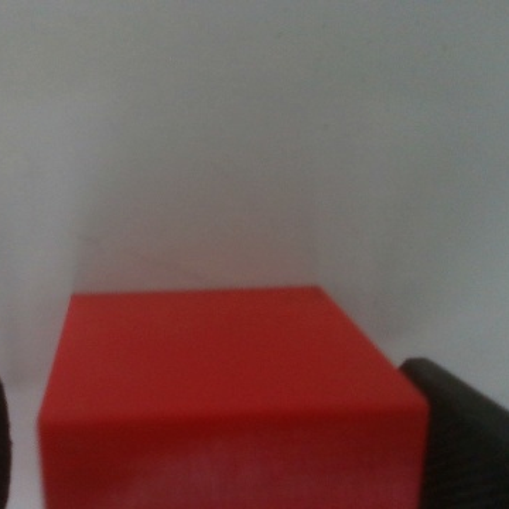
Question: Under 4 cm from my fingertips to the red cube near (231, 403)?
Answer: Yes

